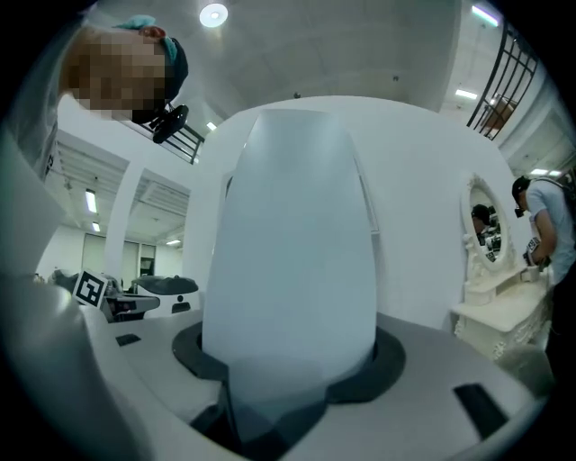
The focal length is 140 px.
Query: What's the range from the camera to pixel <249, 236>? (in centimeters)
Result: About 6.9 centimeters.
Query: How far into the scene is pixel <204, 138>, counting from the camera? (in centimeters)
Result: About 215.8 centimeters.
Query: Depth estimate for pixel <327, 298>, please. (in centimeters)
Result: About 6.0 centimeters.
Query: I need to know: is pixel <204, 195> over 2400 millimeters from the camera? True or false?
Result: False.
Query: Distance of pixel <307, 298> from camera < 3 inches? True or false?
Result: True.
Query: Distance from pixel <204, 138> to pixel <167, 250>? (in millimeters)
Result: About 4400 millimeters.
